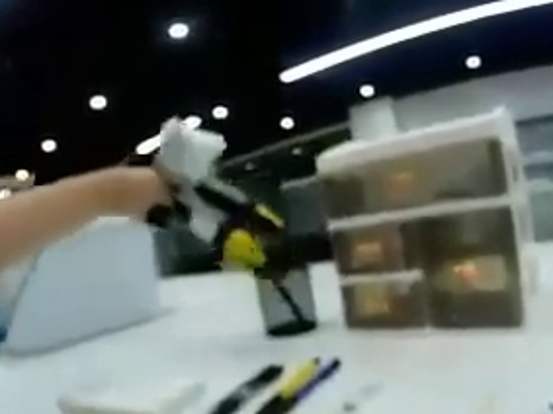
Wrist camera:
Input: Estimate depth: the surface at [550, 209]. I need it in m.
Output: 1.788m.
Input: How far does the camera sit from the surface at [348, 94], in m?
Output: 5.670m.
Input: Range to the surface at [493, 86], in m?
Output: 4.874m.
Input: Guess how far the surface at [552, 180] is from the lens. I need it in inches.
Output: 165.9in.
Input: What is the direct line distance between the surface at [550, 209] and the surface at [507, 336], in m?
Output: 1.837m.
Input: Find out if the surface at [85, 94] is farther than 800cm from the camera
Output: No.
